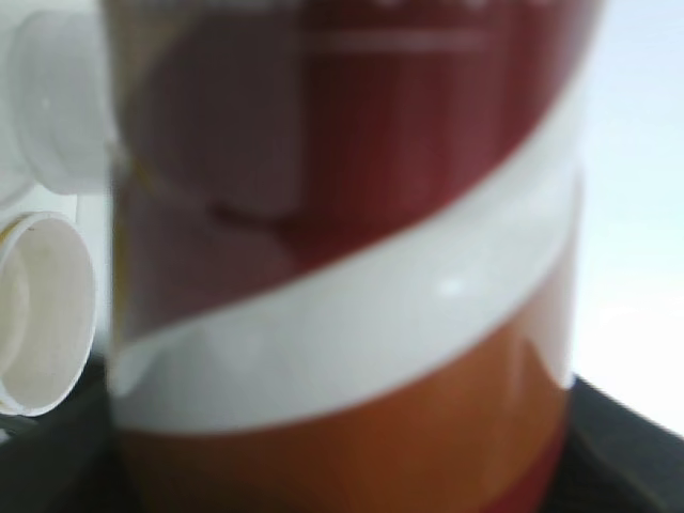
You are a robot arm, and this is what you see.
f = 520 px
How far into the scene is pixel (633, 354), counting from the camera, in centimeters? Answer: 36.2
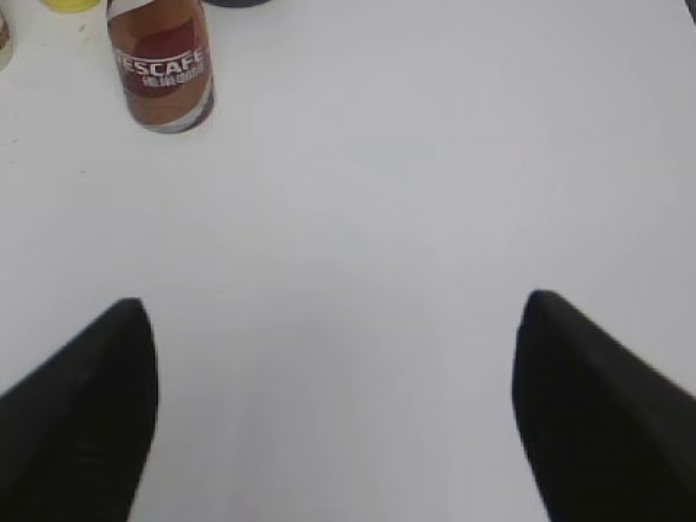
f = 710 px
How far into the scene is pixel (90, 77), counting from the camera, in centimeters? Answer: 46.6
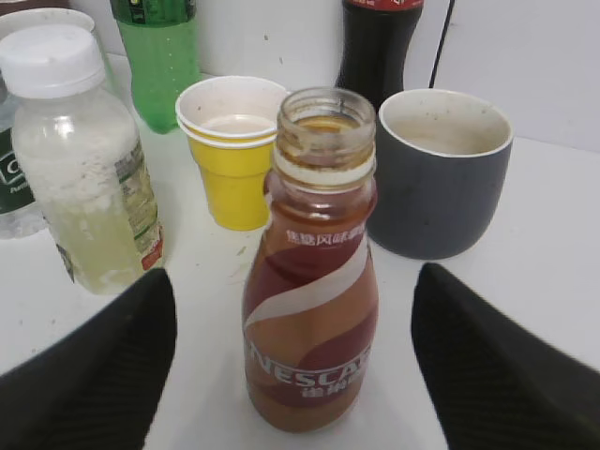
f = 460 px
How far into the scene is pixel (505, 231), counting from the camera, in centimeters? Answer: 31.6
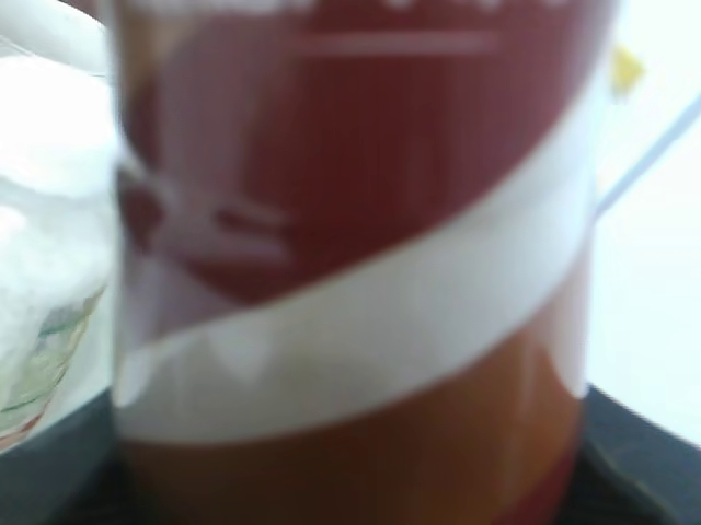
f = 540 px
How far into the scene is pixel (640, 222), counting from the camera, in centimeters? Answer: 31.7
